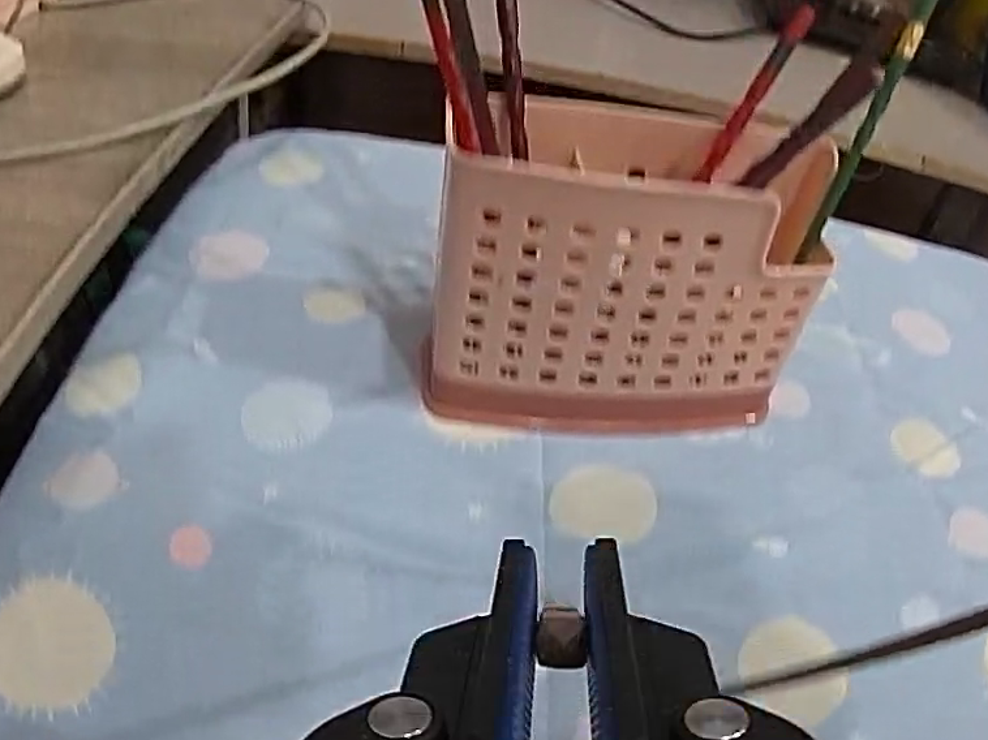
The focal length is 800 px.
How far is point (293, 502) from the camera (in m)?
0.341
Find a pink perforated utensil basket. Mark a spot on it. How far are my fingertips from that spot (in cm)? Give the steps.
Where the fingertips would meet: pixel (557, 560), depth: about 13.1 cm
Pink perforated utensil basket: pixel (618, 292), depth: about 34.8 cm
Ahead = object depth - fingertip depth = 34.8 - 13.1 = 21.7 cm
Right of the fingertips: about 2.6 cm
Down from the fingertips: about -6.1 cm
Total distance = sqrt(ahead^2 + right^2 + down^2) = sqrt(21.7^2 + 2.6^2 + (-6.1)^2) = 22.7 cm
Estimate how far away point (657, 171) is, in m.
0.375
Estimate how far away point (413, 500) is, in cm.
35.4
